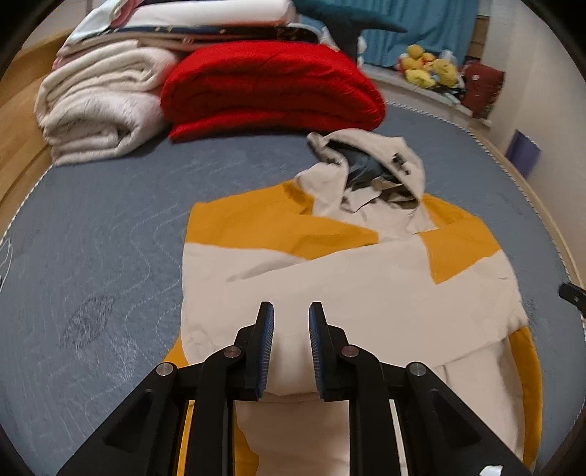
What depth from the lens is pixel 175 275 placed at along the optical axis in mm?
273

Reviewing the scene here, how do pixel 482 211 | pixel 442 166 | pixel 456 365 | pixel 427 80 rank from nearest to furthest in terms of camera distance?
pixel 456 365
pixel 482 211
pixel 442 166
pixel 427 80

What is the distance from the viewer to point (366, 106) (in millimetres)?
429

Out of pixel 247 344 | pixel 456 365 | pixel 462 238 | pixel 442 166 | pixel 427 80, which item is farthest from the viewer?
pixel 427 80

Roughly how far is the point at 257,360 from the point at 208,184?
0.379 metres

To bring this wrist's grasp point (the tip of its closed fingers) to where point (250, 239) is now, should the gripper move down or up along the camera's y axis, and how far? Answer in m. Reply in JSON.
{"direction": "up", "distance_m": 0.046}

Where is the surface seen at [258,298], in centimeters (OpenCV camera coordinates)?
(-3.4, 5.3, 23.2)

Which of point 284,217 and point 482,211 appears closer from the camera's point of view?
point 284,217

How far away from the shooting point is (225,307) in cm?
22.3

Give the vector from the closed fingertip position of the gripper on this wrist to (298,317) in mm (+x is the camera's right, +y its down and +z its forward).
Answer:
(7, 35, 89)

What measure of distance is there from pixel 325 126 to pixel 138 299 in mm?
539

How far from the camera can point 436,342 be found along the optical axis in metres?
0.221

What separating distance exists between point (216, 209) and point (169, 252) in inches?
3.76

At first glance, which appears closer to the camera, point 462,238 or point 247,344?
point 247,344

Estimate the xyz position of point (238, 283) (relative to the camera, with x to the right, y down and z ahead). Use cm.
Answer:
(-5.9, 4.0, 24.4)

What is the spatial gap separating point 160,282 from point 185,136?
1.343 ft

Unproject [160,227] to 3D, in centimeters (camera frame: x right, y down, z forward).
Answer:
(-21.3, -3.4, 32.0)

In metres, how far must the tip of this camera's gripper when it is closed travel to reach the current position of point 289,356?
0.088

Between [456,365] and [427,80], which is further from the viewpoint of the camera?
[427,80]

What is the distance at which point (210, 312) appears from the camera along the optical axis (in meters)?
0.218

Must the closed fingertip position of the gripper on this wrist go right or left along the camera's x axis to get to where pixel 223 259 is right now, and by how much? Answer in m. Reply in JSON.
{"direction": "left", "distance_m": 0.082}

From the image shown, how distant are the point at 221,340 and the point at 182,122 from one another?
1.739 ft

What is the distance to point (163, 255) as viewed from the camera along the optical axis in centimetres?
28.9

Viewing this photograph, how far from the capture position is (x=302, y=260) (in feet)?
0.890

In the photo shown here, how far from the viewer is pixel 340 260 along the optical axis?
0.274 metres

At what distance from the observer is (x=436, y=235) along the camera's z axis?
0.305m

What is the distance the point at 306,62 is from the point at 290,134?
0.679ft
